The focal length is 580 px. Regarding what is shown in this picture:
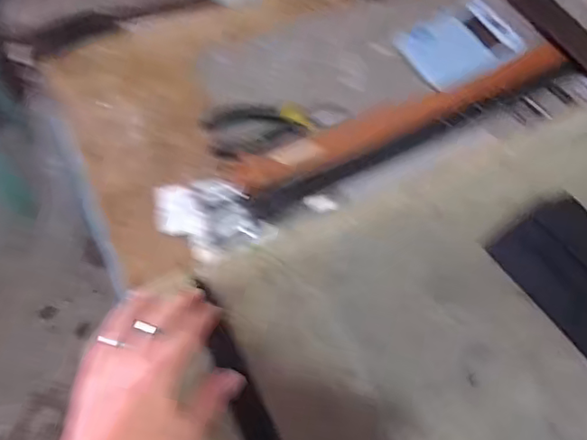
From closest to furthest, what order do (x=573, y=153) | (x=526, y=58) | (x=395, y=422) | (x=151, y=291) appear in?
(x=395, y=422)
(x=151, y=291)
(x=573, y=153)
(x=526, y=58)

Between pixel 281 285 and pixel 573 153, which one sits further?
pixel 573 153

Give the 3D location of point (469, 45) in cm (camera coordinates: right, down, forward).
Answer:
(21.8, -21.6, 70.2)

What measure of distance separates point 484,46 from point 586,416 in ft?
1.458

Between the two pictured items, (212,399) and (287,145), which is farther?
(287,145)

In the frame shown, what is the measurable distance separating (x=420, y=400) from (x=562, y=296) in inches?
6.23

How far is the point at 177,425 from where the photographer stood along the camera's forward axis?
45.6 cm

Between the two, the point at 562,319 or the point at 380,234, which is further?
the point at 380,234

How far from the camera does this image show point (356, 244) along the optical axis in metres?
0.563

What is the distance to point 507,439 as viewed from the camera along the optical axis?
0.456 m

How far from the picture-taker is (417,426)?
1.528ft

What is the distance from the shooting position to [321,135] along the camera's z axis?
64.4 centimetres

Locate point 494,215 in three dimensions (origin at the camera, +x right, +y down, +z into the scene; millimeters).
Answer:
(199, -4, 562)

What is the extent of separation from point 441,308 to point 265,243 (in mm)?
180

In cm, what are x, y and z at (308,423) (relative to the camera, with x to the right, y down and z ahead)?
(1.3, 16.4, 47.5)

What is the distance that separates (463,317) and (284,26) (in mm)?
429

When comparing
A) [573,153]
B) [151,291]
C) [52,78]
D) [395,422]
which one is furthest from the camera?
[52,78]

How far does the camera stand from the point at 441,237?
1.829ft

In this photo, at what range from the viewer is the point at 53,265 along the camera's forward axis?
145.5 centimetres

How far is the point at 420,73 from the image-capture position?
0.695 metres

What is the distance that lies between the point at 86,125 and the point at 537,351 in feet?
1.707

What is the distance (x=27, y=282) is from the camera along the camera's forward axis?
57.21 inches

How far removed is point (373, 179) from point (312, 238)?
0.324 ft
